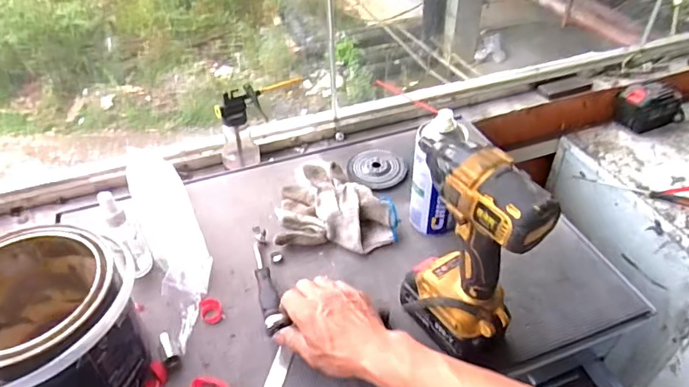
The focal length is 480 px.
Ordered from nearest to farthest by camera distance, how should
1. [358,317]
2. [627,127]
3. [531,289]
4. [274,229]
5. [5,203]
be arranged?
1. [358,317]
2. [531,289]
3. [274,229]
4. [5,203]
5. [627,127]

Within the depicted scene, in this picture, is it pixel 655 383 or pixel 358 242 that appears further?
pixel 655 383

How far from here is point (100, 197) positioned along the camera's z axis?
1.845 feet

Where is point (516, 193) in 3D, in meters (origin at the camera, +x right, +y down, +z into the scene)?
(0.138, 0.000, 0.384)

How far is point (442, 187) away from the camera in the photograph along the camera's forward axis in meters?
0.433

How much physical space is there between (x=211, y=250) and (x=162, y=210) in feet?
0.363

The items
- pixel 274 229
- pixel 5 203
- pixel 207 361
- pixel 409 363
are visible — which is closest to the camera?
pixel 409 363

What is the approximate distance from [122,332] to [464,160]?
0.373 metres

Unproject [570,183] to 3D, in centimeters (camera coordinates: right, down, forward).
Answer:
(48.5, -2.2, 102.5)

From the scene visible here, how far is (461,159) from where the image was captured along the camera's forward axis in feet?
1.385

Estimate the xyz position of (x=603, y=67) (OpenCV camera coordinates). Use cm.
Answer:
(55.6, -27.0, 102.9)

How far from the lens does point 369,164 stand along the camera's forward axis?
78.2cm

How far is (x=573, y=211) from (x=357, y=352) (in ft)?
2.524

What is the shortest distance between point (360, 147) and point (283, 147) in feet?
0.511

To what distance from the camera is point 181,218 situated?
2.288 ft

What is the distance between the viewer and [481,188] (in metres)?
0.399

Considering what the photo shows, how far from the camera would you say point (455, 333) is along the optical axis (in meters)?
0.505

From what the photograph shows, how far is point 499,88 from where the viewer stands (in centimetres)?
101.2

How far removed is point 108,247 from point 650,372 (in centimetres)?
100.3

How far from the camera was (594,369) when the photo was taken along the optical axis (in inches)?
24.17

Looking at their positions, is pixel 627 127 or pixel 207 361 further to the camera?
pixel 627 127

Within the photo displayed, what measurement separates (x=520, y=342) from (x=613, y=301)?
0.437 ft

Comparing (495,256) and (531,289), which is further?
(531,289)
